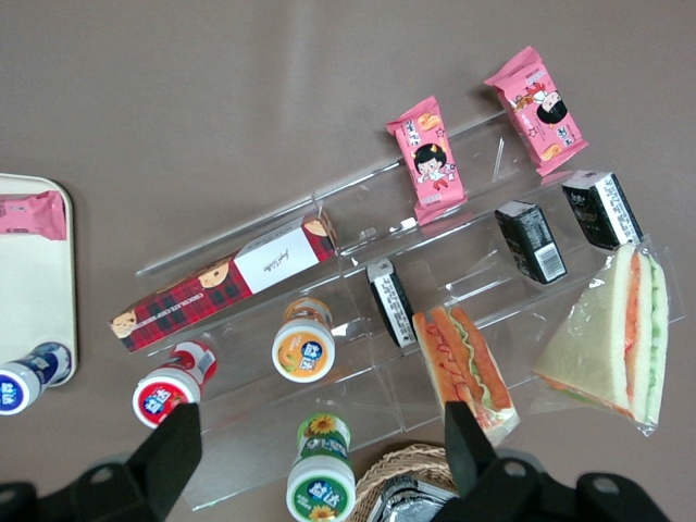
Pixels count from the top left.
> Of the sandwich and the hot dog, how many sit further left in the photo than the hot dog: one or none? Return JSON.
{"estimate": "none"}
> Measuring the gap starting at the sandwich and ending at the gripper, which direction would the ruler point, from the camera's view, right or left? Return JSON.
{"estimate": "left"}
